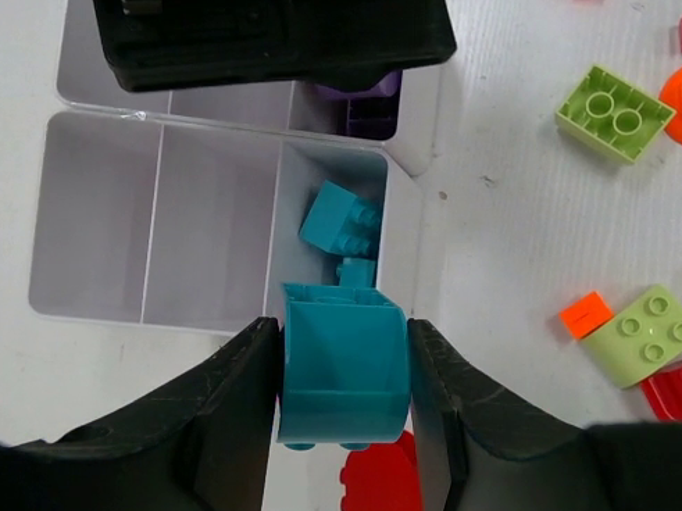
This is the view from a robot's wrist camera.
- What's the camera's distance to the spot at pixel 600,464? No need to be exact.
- 3 centimetres
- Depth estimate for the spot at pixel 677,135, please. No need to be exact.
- 27 centimetres
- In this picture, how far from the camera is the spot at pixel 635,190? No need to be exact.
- 28 centimetres
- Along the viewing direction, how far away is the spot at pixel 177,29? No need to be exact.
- 14 centimetres
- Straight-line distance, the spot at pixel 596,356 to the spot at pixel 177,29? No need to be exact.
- 25 centimetres
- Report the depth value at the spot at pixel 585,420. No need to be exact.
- 28 centimetres
